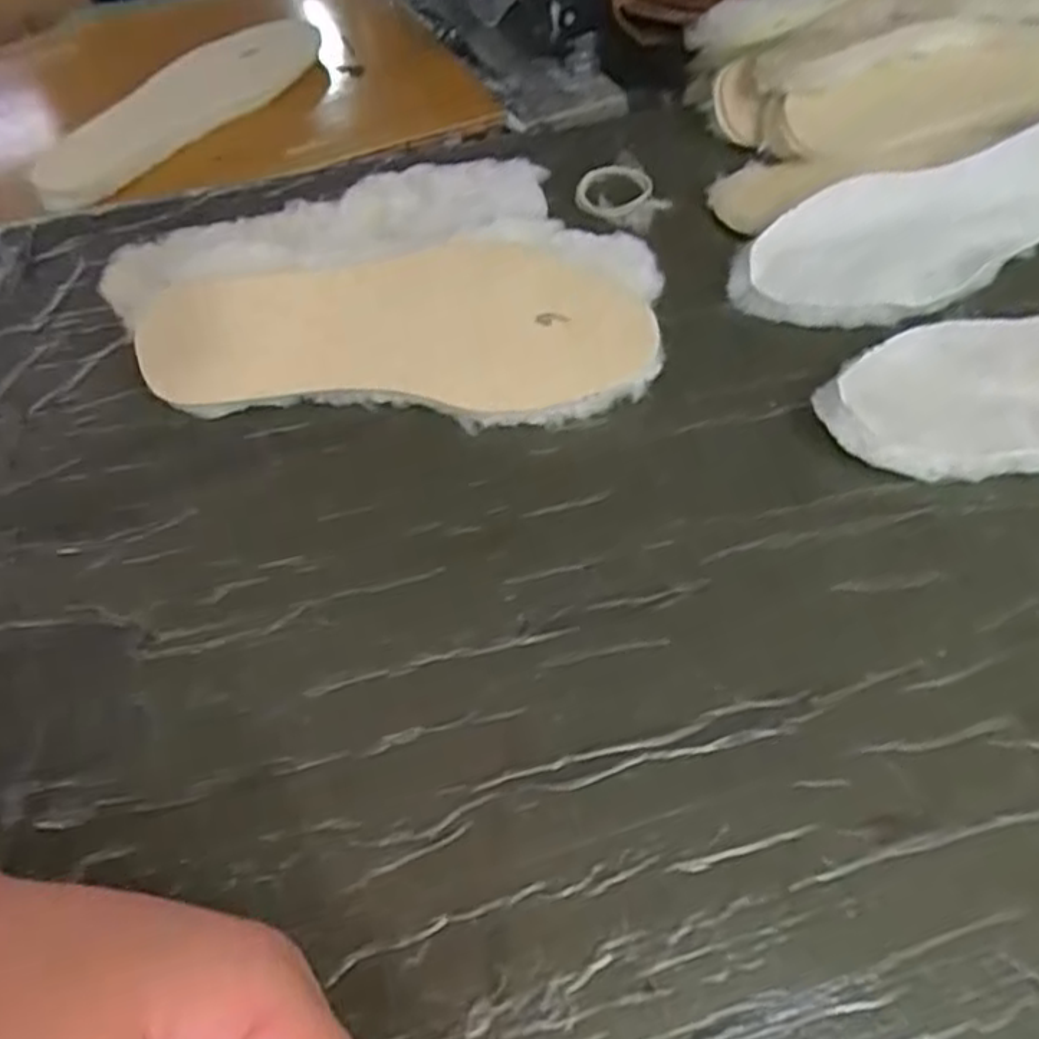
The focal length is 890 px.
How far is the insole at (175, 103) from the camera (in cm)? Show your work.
Opposite edges: (34, 191), (314, 28)
Actual size ≈ 26.0 cm
Size in pixels = √((314 − 34)² + (191 − 28)²) = 324 px
Depth = focal length × actual size ÷ size in pixels = 890 × 26.0 ÷ 324 = 71.4 cm
